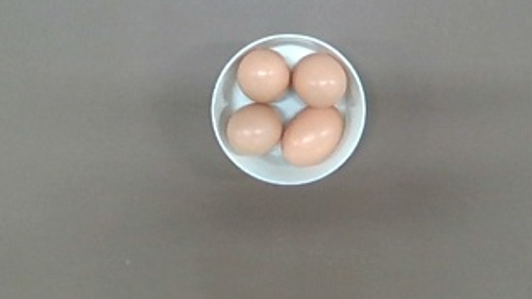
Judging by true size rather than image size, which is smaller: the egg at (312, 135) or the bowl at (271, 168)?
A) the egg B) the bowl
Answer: A
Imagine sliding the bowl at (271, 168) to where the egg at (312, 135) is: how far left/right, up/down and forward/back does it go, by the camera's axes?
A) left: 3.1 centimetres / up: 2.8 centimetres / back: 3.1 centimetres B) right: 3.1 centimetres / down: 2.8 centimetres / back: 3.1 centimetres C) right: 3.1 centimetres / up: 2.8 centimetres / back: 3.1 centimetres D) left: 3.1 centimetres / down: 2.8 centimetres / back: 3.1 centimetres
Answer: C
